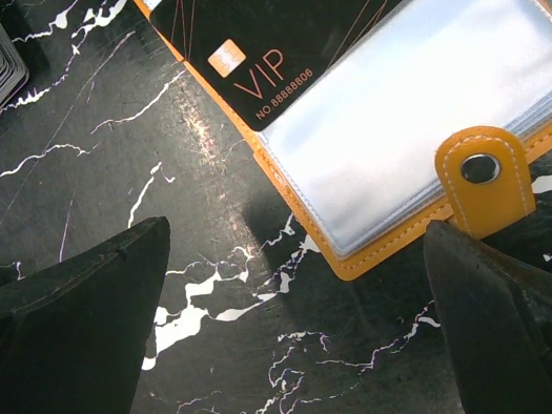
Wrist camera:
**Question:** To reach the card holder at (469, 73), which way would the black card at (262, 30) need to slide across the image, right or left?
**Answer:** Right

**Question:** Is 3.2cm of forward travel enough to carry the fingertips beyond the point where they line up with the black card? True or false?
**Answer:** False

